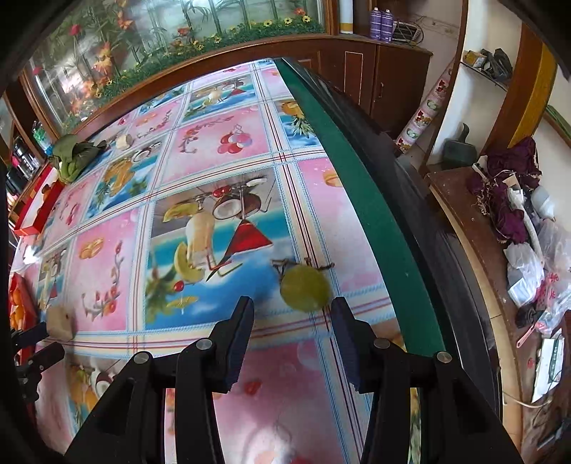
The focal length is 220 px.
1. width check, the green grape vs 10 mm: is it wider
yes
